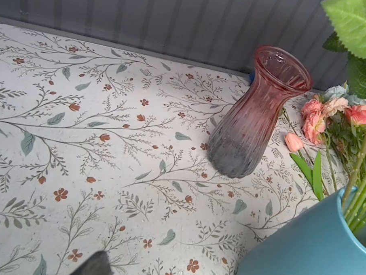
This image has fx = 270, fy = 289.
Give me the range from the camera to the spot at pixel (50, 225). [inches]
Around 15.4 in.
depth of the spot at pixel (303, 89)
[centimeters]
Around 35.6 cm.
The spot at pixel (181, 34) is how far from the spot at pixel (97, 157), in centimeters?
Around 35.7 cm.
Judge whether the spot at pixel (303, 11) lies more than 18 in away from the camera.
Yes.
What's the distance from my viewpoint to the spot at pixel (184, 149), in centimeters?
Around 51.6 cm.
